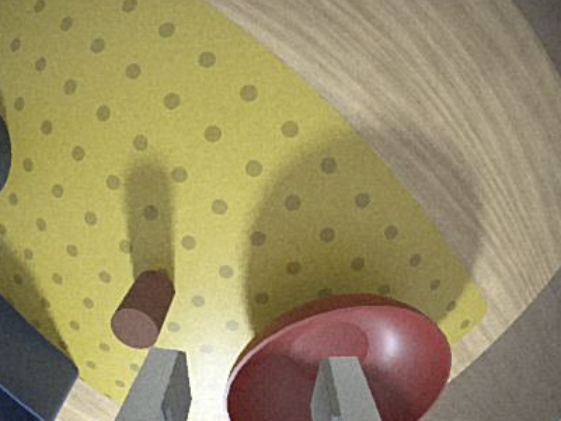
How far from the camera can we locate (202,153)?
8.47 inches

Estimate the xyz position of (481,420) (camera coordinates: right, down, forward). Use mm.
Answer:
(1688, 1585, 1814)

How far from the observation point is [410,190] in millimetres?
235

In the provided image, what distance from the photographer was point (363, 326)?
263 millimetres

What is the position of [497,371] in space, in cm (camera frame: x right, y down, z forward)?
(151.5, 101.1, 162.9)

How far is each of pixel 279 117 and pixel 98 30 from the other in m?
0.15

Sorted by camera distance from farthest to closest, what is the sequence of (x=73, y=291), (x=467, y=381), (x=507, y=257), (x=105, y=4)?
(x=467, y=381), (x=507, y=257), (x=73, y=291), (x=105, y=4)

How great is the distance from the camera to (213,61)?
19.8 cm

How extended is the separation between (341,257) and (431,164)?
103mm

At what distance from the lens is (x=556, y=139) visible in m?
0.23

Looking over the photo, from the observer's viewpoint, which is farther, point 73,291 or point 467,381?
point 467,381

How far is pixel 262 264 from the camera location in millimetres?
243

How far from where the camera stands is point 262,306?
0.833ft

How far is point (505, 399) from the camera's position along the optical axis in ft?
5.79

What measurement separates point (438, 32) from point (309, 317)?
0.750ft

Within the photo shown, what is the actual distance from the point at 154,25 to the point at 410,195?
22.4 centimetres

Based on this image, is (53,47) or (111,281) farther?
(111,281)
